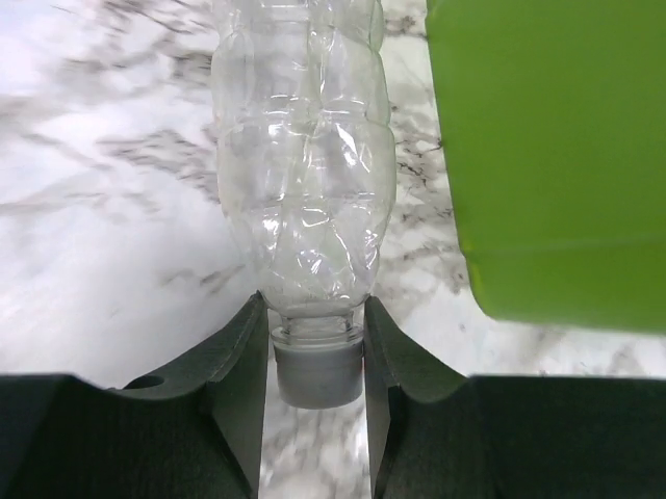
- the surface at x=282, y=232 camera distance: 5.0 in.
- distance from the surface at x=80, y=318 to the surface at x=440, y=389: 5.6 in.
- camera distance difference the surface at x=80, y=318 vs the surface at x=360, y=18: 0.8 in.
